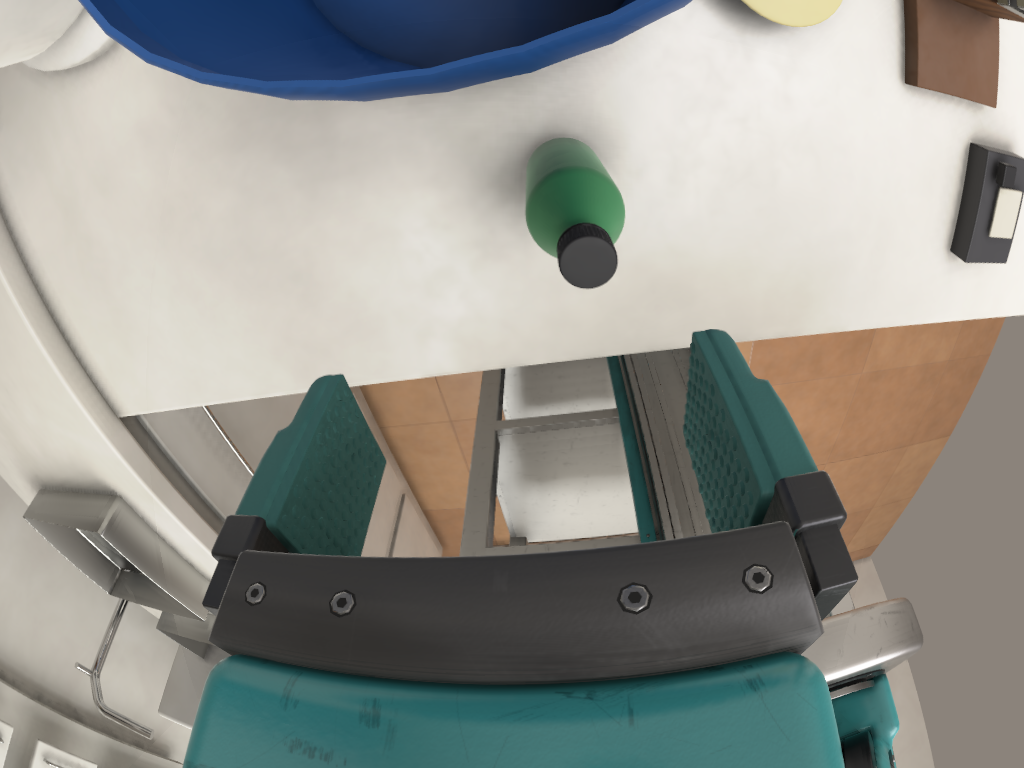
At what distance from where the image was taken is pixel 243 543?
0.080 m

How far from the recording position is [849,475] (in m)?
1.901

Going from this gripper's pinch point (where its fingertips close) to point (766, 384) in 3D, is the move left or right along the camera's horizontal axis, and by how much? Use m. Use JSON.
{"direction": "right", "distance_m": 0.054}

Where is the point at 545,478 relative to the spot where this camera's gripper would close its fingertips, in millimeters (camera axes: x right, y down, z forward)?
(63, 179, 763)

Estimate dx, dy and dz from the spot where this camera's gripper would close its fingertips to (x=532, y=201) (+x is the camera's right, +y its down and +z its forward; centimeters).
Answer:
(0.9, -10.9, 11.9)

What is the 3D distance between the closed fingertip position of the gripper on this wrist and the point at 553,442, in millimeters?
708

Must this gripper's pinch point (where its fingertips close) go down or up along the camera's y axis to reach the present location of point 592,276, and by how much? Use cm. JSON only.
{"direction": "up", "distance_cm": 5.6}

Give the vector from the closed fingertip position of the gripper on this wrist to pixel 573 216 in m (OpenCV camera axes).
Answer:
(0.029, -0.091, 0.093)

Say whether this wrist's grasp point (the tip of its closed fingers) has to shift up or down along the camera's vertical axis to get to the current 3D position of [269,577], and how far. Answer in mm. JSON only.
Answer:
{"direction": "down", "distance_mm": 27}

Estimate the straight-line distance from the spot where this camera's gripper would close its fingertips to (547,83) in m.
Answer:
0.288

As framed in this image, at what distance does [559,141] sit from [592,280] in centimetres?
16.3

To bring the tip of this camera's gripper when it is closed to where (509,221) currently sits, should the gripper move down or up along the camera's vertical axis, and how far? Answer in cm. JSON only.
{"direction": "up", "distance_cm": 14.3}

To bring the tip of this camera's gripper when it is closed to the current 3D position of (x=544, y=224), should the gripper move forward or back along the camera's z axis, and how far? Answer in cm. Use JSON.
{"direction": "forward", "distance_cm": 11.0}

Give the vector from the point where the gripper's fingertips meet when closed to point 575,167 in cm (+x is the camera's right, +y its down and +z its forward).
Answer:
(3.3, -12.8, 11.1)

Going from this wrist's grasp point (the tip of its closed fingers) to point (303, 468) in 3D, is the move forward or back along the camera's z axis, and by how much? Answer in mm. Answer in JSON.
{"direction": "back", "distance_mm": 31}

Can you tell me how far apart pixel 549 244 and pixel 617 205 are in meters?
0.045

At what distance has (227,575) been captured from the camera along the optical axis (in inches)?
3.02

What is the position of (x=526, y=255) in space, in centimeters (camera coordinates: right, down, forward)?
(1.3, -11.2, 39.6)

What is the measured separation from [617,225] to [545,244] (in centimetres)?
4.2

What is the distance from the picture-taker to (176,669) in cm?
105.3
